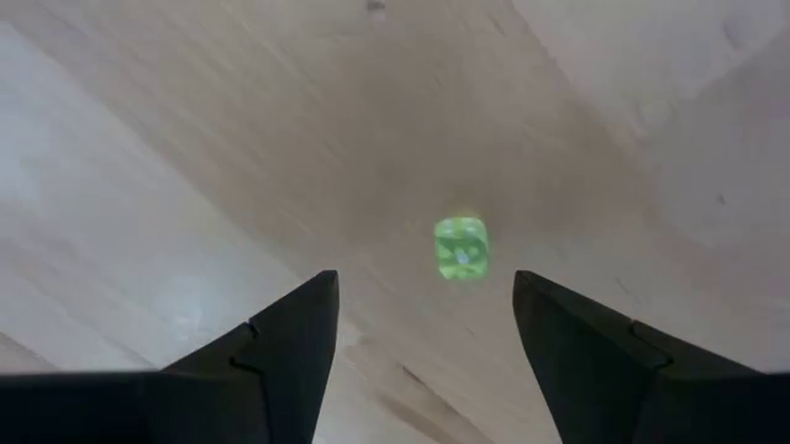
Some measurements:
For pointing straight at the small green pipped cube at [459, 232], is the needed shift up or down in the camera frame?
up

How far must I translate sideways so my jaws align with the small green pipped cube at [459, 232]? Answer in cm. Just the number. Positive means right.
0.8

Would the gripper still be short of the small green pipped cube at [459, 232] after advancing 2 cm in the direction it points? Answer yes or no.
no

